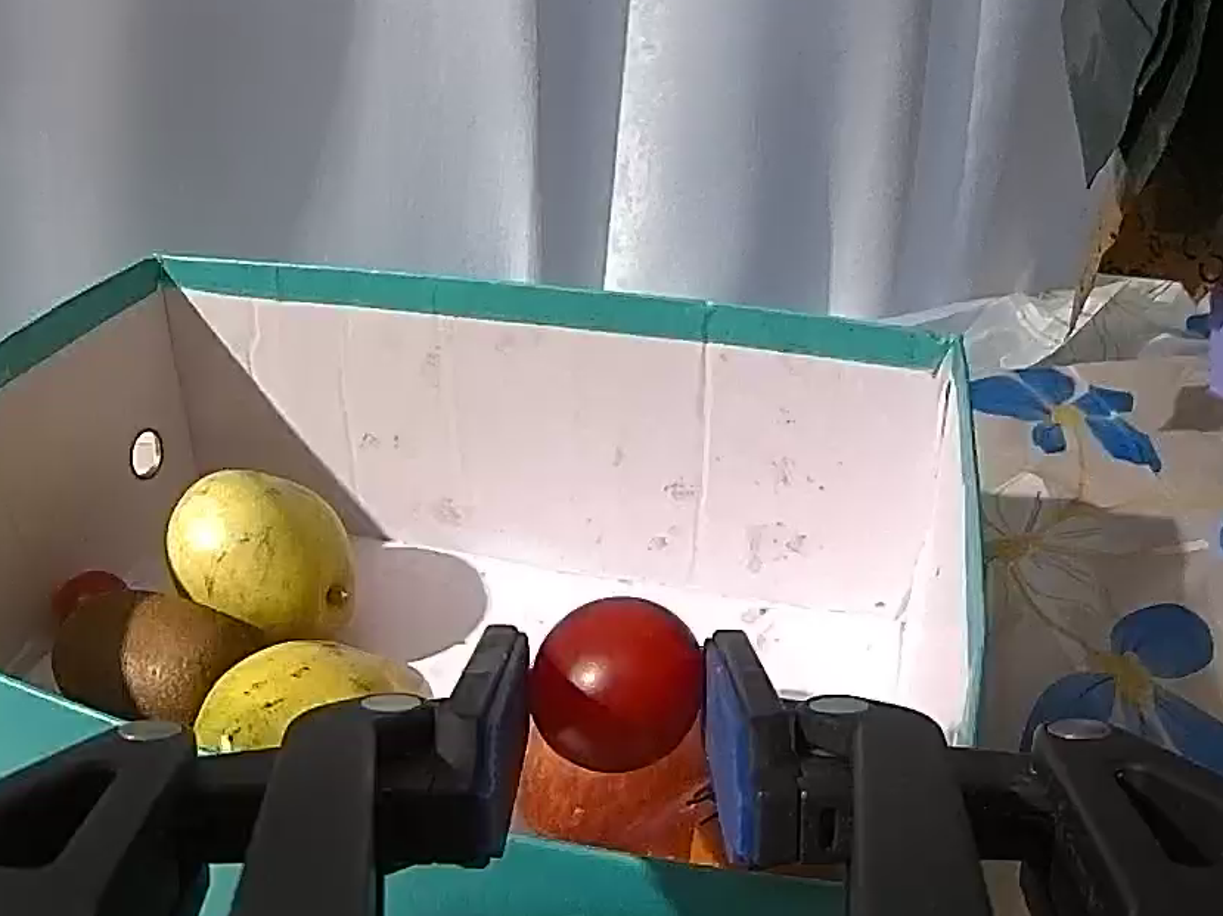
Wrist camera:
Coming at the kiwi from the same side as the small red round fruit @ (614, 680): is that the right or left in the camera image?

Right

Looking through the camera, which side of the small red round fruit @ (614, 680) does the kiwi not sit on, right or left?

Right

